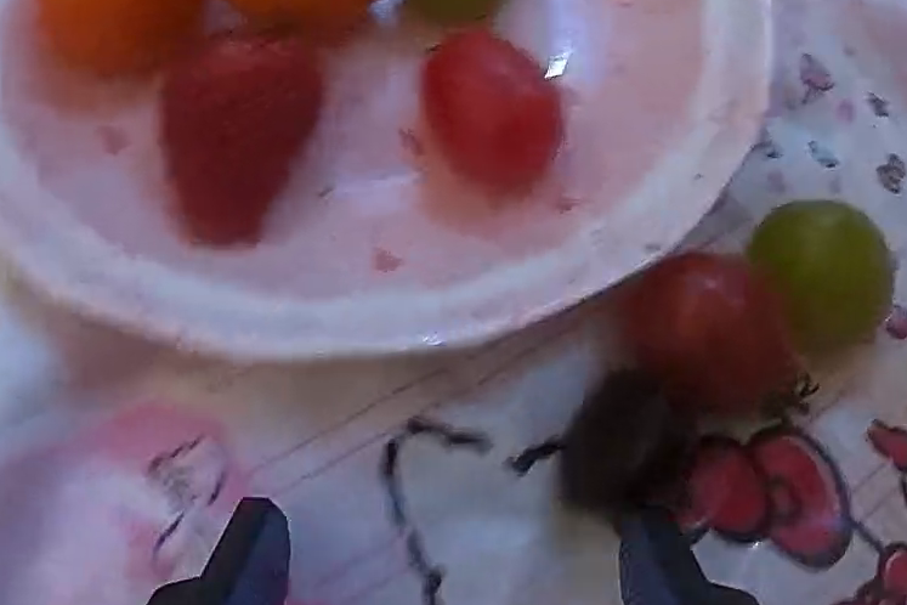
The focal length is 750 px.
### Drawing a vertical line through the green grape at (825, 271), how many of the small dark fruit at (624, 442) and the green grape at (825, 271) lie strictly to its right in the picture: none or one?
none

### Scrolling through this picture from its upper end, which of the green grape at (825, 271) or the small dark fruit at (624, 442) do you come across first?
the green grape

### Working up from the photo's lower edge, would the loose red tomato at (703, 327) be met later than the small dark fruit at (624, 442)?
yes

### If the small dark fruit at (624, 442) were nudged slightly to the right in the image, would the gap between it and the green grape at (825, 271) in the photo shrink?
yes

